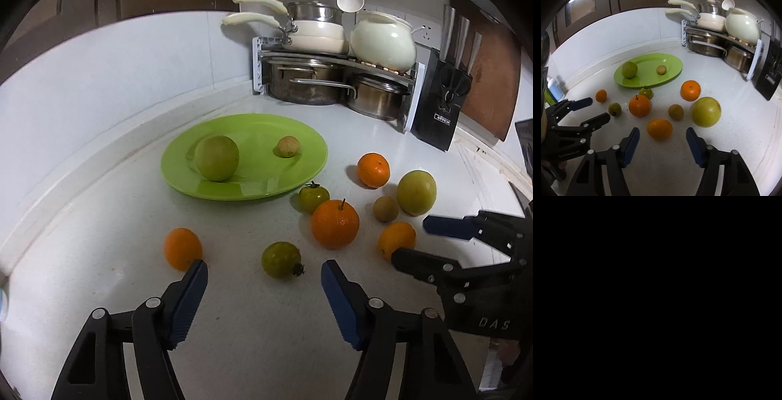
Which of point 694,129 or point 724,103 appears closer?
point 694,129

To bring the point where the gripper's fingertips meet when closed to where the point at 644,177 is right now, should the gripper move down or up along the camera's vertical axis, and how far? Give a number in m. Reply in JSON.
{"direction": "down", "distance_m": 0.070}

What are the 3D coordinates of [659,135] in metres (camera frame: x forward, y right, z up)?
(0.123, -0.004, -0.044)

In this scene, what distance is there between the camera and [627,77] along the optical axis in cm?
24.2

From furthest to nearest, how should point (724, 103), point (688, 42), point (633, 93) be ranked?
point (688, 42) > point (633, 93) > point (724, 103)

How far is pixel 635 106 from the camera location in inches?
5.94

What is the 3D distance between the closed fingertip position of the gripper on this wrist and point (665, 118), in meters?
0.039

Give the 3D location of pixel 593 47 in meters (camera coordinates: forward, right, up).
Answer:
(0.278, -0.315, 0.254)

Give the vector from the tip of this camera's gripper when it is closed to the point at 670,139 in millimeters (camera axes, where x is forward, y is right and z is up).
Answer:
(10, 10, -21)

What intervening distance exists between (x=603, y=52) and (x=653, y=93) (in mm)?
353

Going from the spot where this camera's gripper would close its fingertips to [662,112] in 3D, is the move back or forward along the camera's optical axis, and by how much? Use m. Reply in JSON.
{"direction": "forward", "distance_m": 0.045}

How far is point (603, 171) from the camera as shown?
0.100 metres

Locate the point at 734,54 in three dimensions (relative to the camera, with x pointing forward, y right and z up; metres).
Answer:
(0.249, 0.284, 0.193)

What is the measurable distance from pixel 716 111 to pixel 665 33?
1.548ft

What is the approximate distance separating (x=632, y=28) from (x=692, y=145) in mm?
477

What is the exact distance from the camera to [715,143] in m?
0.124

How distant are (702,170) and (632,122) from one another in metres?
0.145

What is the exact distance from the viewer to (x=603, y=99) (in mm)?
199

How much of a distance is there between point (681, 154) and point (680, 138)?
28mm

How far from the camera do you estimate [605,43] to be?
29.3 centimetres

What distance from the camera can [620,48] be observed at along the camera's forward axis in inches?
13.73

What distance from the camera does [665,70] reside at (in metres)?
0.240

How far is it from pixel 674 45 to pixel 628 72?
358mm

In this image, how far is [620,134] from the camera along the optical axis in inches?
5.86

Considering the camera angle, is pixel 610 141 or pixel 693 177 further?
pixel 610 141

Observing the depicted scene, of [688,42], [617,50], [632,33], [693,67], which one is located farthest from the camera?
[688,42]

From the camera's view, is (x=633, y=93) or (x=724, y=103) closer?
(x=724, y=103)
